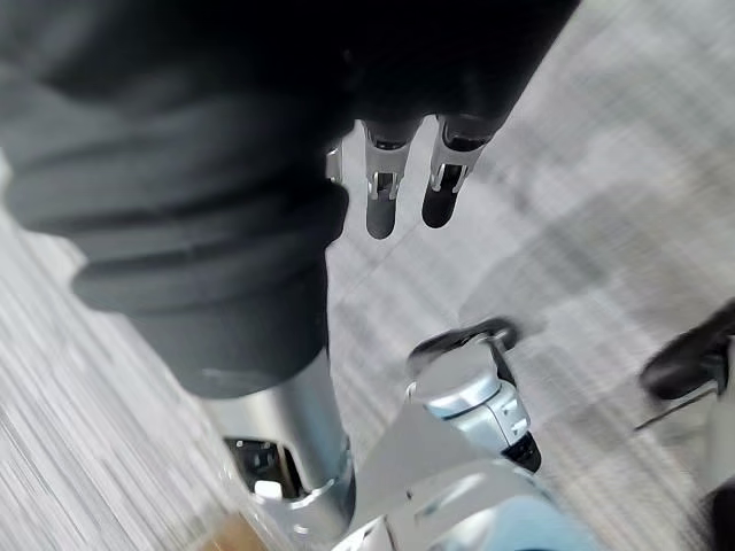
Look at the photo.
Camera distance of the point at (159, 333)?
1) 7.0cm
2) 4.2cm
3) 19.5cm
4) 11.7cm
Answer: 1)
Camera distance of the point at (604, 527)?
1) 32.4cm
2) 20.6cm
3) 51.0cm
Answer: 3)
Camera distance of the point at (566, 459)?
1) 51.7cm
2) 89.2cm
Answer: 1)
